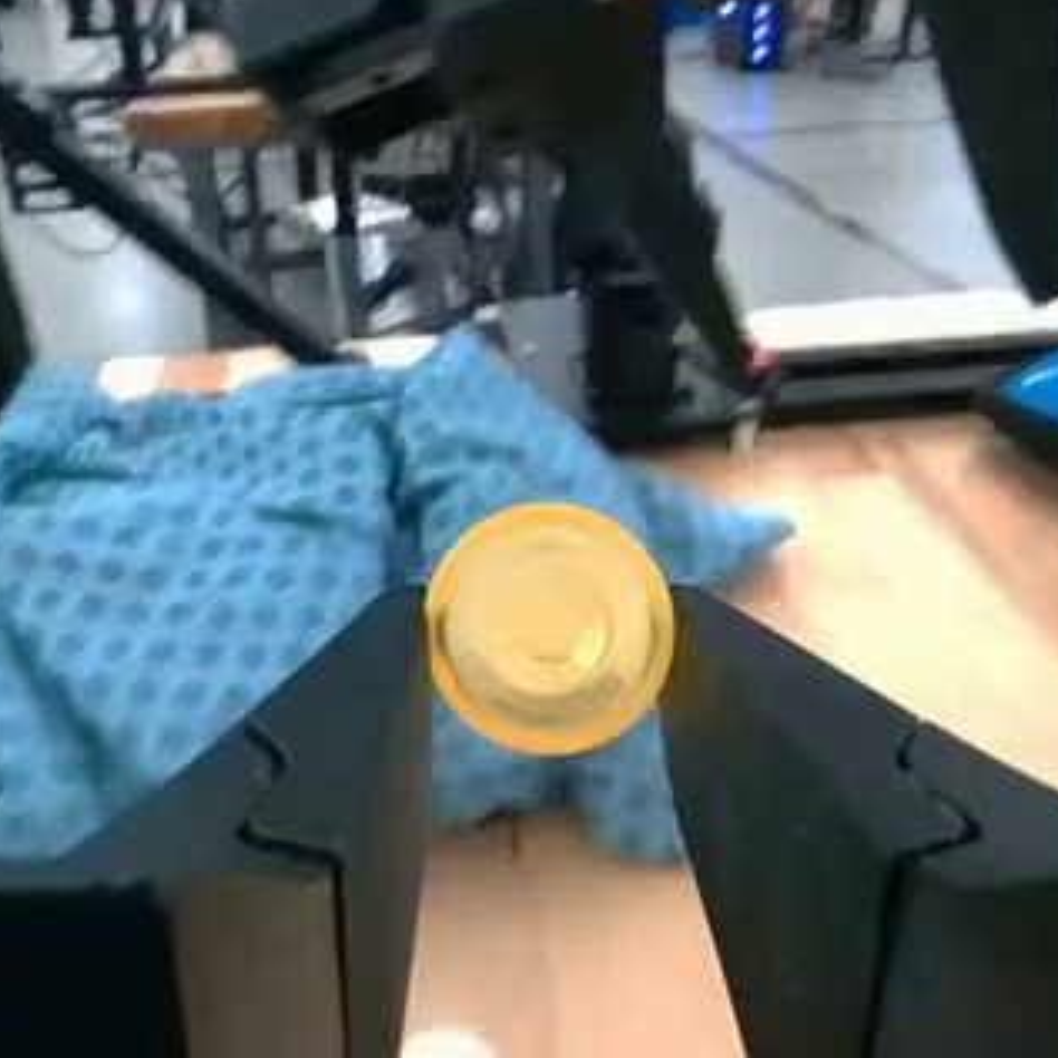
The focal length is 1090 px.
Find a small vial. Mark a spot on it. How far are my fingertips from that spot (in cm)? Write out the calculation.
Where the fingertips would meet: pixel (561, 635), depth ≈ 10.9 cm
Small vial: pixel (550, 631), depth ≈ 10.1 cm
Forward = object depth - fingertip depth = 10.1 - 10.9 = -0.8 cm
Right of the fingertips ≈ -0.2 cm
Down from the fingertips ≈ -0.2 cm
Straight-line distance = √(forward² + right² + down²) = √((-0.8)² + (-0.2)² + (-0.2)²) = 0.8 cm
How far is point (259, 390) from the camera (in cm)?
46.5
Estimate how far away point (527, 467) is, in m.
0.412
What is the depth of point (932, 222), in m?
3.500
